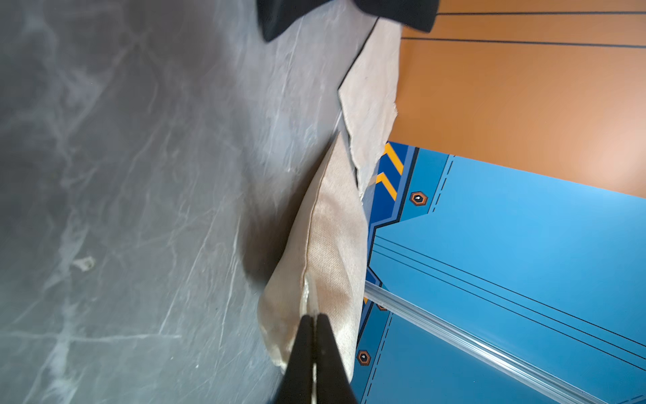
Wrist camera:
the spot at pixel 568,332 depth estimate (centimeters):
59
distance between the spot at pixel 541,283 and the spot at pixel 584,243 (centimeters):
14
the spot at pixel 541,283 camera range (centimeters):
56
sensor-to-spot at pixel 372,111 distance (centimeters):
37
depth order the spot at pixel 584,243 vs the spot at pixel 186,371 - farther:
spot at pixel 584,243
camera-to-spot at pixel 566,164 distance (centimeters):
42
